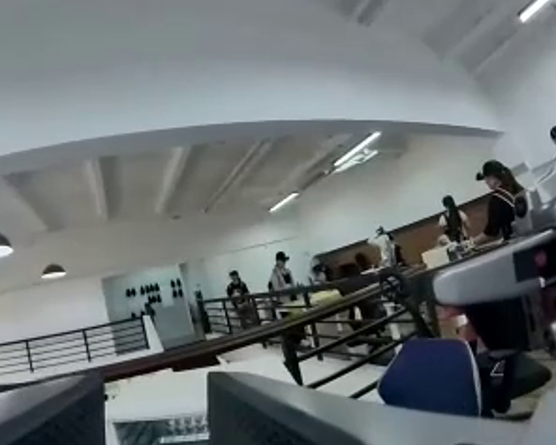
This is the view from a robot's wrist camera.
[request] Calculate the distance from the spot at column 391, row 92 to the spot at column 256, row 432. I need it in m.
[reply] ~3.18 meters
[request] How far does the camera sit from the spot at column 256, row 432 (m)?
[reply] ~0.08 meters
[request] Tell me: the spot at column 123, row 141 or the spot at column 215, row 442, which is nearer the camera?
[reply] the spot at column 215, row 442
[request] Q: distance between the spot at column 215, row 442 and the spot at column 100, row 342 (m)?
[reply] ~7.19 meters
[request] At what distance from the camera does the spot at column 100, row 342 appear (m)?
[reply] ~5.39 meters
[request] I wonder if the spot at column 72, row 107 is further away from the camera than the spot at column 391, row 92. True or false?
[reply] false
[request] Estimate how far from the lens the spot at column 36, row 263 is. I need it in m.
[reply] ~4.58 meters
